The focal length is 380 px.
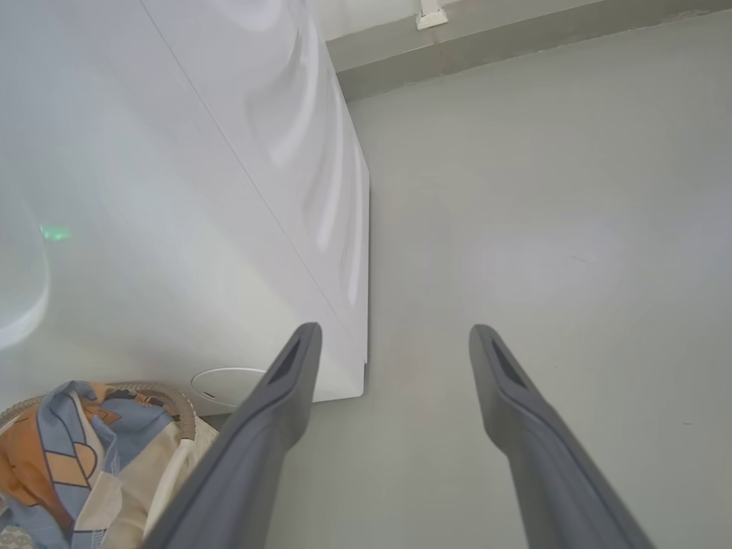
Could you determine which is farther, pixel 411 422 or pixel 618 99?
pixel 618 99

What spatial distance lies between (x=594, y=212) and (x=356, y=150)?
0.35 metres

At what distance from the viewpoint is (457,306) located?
458 mm

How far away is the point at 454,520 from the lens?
0.32 meters

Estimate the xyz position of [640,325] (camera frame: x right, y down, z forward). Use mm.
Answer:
(288, 55, 375)

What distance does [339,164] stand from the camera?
46.2 cm

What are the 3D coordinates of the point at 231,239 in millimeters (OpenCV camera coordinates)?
(-81, -20, 225)

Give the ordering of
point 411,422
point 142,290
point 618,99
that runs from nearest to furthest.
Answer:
1. point 142,290
2. point 411,422
3. point 618,99

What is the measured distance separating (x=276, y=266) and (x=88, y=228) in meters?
0.11

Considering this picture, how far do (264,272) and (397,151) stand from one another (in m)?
0.52

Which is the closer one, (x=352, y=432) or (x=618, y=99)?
(x=352, y=432)

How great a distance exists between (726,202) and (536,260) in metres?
0.25

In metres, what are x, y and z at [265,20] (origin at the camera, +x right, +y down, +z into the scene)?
(-0.083, -0.209, 0.305)

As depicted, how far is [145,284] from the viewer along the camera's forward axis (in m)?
0.26

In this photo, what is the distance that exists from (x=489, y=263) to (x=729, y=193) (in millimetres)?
318

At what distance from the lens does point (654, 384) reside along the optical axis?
1.104ft

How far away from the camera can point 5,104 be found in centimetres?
16.1

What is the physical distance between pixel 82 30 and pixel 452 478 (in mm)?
395

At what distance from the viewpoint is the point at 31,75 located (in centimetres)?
15.1

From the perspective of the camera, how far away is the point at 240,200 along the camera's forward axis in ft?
0.74

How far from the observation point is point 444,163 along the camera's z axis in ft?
2.10

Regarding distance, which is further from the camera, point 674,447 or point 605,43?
point 605,43

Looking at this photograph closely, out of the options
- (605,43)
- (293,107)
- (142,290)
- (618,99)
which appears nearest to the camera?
(142,290)
